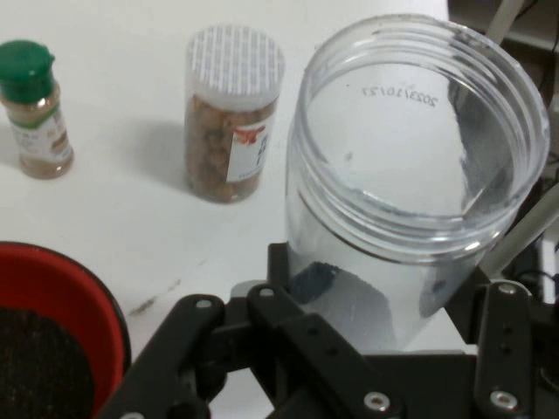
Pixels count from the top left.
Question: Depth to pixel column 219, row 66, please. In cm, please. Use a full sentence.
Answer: From where the picture was taken, pixel column 219, row 66 is about 33.2 cm away.

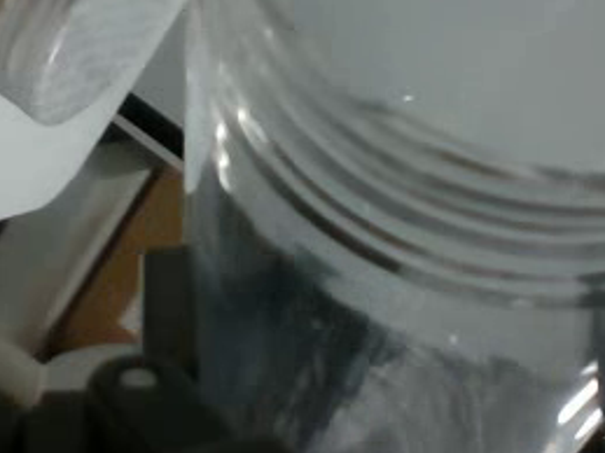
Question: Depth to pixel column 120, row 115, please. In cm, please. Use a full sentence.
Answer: From where the picture was taken, pixel column 120, row 115 is about 100.2 cm away.

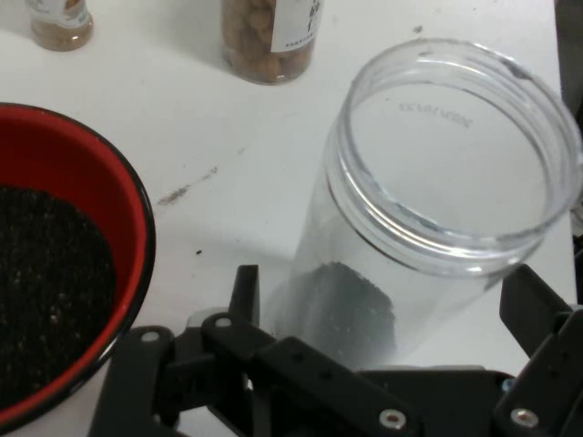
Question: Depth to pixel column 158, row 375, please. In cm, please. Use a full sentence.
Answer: From where the picture was taken, pixel column 158, row 375 is about 11.5 cm away.

